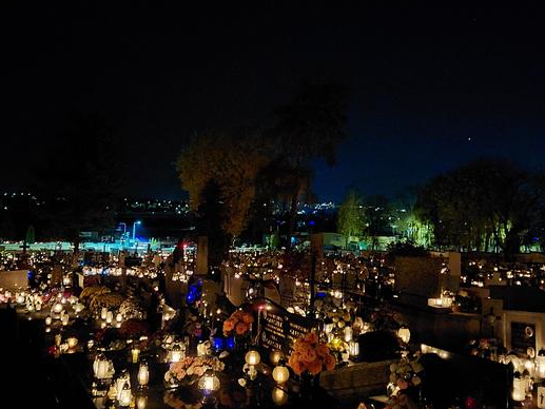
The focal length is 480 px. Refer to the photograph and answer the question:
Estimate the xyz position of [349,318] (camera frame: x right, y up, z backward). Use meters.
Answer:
(1.70, -2.54, -10.80)

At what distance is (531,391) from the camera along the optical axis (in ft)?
23.2

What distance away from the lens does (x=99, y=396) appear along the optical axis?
6.88m

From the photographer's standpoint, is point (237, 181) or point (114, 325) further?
point (237, 181)

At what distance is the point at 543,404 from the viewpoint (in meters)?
6.80

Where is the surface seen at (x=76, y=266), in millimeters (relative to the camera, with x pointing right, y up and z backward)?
(-9489, -2988, -23039)

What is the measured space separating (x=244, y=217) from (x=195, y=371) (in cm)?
2909

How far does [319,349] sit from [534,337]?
4.95 m

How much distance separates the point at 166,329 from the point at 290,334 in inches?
141

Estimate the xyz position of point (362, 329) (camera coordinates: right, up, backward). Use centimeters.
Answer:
(189, -265, -1034)

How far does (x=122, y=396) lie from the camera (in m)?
6.55

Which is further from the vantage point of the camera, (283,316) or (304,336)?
(283,316)

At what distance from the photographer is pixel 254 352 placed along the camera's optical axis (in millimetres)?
7978

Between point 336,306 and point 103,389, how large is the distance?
7509 millimetres

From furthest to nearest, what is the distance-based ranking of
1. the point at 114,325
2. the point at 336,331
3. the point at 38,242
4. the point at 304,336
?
the point at 38,242 > the point at 114,325 > the point at 336,331 > the point at 304,336

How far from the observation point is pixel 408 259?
12084 millimetres

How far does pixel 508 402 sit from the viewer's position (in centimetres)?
632

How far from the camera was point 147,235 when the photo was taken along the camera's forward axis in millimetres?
70060

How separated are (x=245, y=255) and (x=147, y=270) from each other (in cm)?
1139

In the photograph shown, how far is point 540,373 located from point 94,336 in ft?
28.0

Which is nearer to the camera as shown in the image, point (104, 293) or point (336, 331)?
point (336, 331)

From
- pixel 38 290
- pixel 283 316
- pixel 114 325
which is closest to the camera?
pixel 283 316

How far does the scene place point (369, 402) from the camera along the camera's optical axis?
6976 millimetres
